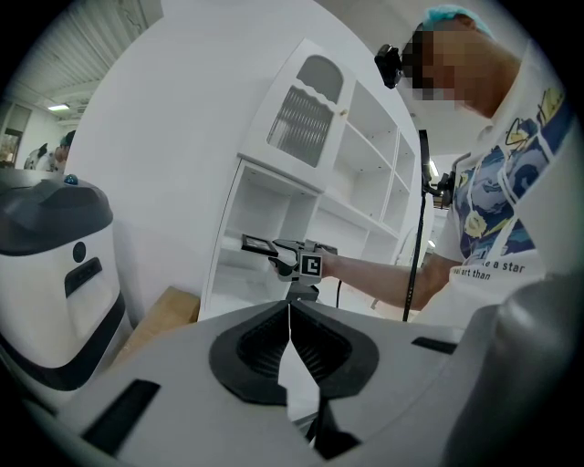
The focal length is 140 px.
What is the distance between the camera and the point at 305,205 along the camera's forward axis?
1.681 feet

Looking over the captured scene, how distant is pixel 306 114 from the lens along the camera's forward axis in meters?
0.365

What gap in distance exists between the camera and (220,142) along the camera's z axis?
48.6 cm

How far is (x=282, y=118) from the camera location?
1.126ft

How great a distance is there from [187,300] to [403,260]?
1.933 metres

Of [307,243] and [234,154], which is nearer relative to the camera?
[307,243]

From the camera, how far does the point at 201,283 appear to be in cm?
55.2

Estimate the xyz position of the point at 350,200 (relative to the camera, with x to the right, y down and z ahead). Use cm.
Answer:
(37.1, -21.1, 81.6)

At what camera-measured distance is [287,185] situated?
1.452ft

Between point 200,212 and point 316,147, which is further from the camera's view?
point 200,212

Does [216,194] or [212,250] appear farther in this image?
[216,194]

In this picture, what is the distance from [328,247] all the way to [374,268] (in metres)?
0.137

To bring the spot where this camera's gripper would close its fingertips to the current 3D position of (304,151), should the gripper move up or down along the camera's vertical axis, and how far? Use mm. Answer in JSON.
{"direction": "up", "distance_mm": 310}

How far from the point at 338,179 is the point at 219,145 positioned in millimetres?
638

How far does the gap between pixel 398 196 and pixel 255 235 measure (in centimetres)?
95.9

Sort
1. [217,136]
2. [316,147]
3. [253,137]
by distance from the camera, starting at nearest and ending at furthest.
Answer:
[253,137], [316,147], [217,136]

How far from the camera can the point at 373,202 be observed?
2.230 feet

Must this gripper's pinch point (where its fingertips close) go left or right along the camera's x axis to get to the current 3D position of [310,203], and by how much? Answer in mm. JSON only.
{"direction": "right", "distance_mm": 59}

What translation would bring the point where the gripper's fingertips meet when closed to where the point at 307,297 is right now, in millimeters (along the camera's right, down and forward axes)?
(73, 271, 543)

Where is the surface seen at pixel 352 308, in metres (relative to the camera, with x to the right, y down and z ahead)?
(0.375, 0.465, 0.748)

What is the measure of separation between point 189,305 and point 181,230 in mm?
320

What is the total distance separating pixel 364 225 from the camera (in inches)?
31.53

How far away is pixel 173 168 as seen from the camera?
448 mm

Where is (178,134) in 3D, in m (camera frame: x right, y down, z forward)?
(-0.494, -0.432, 0.418)

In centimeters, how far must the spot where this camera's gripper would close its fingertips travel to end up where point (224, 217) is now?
32.4

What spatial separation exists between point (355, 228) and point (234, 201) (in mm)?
777

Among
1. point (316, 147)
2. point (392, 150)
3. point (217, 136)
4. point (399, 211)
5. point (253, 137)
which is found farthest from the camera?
point (399, 211)
